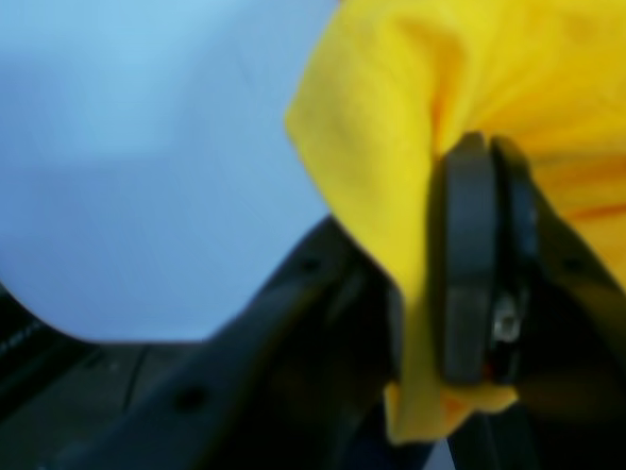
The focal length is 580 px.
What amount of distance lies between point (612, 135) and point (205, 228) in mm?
165

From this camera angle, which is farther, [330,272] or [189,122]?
[189,122]

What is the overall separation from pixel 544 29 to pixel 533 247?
0.240ft

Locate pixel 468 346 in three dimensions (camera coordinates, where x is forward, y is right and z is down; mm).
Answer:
(91, 25, 18)

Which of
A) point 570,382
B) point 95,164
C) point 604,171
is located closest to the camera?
point 570,382

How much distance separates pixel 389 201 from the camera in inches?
3.68

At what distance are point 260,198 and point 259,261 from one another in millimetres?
29

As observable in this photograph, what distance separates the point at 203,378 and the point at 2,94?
0.828 feet

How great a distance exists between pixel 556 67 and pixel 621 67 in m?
0.016

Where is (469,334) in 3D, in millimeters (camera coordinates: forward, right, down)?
(90, 25, 16)

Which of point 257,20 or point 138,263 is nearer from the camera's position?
point 257,20

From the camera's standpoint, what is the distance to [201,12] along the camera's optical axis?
201mm

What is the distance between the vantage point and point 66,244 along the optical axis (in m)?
0.306

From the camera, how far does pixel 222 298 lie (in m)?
0.264

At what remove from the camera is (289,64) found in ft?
0.624

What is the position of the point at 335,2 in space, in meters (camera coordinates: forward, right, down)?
(0.171, 0.007, -0.069)

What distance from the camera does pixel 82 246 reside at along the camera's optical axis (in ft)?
0.985

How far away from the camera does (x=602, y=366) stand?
0.065 metres

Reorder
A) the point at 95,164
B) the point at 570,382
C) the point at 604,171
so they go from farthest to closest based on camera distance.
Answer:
the point at 95,164
the point at 604,171
the point at 570,382

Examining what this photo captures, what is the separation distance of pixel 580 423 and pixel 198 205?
0.194 metres

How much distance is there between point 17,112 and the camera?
0.923 feet

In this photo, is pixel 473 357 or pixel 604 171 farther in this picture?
pixel 604 171

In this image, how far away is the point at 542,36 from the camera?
13.1 centimetres
